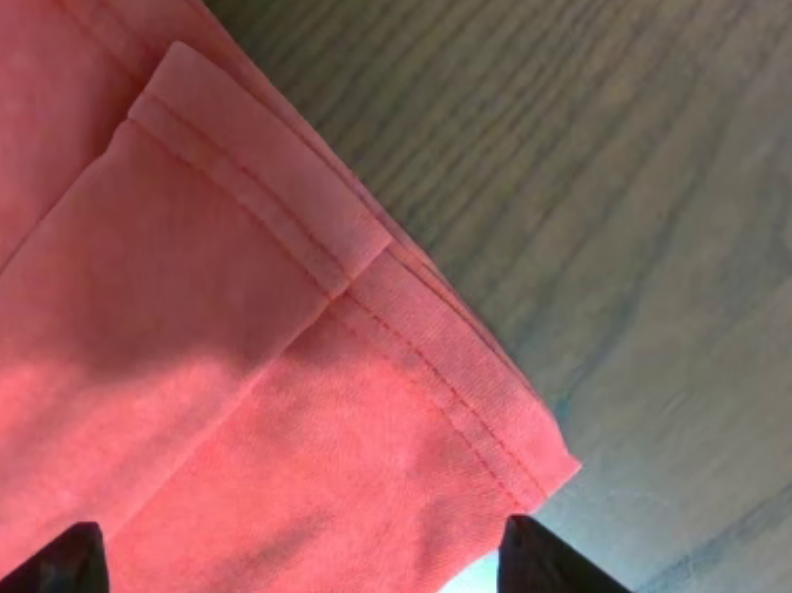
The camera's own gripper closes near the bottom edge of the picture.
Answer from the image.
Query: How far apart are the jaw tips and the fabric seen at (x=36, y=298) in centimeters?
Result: About 9.2 cm
